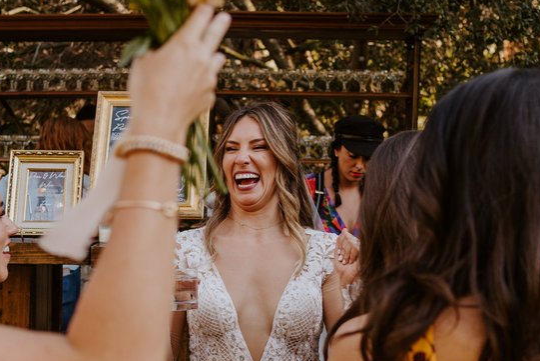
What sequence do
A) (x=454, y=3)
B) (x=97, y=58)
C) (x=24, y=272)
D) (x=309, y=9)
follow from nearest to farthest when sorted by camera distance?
(x=24, y=272) → (x=454, y=3) → (x=309, y=9) → (x=97, y=58)

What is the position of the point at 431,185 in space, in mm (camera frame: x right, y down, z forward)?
(292, 9, 1570)

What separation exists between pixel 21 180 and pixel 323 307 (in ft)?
6.65

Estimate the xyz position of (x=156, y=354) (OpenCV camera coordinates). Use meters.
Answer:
(-0.14, 0.22, 1.11)

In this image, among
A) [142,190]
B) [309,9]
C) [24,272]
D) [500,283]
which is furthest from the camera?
[309,9]

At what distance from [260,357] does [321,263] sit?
16.2 inches

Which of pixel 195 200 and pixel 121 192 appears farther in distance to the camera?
pixel 195 200

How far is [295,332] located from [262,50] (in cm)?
701

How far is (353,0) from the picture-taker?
670cm

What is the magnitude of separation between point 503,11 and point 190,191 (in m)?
3.21

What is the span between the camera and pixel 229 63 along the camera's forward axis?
799cm

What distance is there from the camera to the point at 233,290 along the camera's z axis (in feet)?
10.3

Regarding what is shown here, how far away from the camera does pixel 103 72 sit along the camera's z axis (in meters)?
7.10

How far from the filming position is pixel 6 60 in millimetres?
8391

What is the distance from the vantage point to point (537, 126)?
4.87 feet

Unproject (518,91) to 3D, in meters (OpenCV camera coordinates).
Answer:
(0.43, -0.15, 1.51)

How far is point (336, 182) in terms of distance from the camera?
558cm

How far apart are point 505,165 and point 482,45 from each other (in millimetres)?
6364

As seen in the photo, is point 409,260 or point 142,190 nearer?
point 142,190

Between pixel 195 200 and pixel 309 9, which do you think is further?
pixel 309 9

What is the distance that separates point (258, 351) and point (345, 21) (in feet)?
13.9

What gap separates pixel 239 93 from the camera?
7.28 meters

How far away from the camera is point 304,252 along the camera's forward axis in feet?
10.5
